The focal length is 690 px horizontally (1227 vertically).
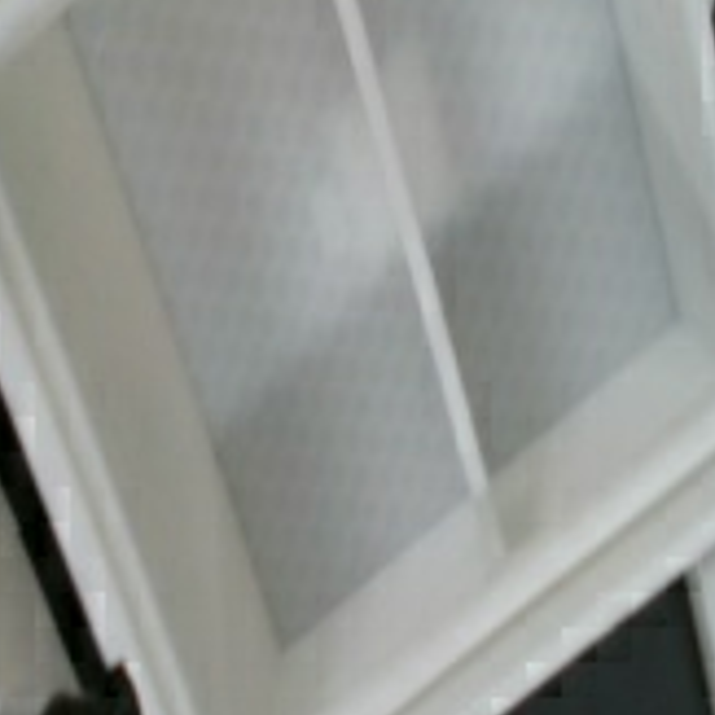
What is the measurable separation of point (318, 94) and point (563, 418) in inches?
3.30

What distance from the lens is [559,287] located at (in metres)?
0.186

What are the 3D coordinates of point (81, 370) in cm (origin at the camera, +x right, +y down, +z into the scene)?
(-5.3, 0.1, 13.7)

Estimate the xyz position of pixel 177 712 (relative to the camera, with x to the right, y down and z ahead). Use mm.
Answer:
(-36, 41, 142)

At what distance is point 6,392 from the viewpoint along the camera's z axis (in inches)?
5.09

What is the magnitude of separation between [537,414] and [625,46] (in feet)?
0.194

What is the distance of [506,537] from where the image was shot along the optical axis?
17.1 cm

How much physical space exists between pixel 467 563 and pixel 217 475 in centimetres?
7.0

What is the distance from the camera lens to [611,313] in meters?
0.187

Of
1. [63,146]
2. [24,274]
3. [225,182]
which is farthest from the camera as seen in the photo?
[225,182]

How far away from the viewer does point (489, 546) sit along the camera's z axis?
153 mm

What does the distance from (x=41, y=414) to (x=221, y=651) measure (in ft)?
0.177

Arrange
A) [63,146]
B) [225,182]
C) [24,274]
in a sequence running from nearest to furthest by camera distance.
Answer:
[24,274] → [63,146] → [225,182]

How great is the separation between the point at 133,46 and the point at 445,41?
78 millimetres

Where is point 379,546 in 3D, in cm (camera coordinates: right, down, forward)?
(0.6, 3.0, 19.7)

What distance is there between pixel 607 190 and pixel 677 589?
0.237 feet

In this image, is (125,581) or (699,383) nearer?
(125,581)

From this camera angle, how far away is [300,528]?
0.644ft

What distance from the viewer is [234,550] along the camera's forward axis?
18.9cm

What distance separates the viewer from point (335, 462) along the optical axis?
193mm

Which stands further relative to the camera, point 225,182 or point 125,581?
point 225,182

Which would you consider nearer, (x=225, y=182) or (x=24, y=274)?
(x=24, y=274)

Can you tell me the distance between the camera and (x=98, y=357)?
146mm
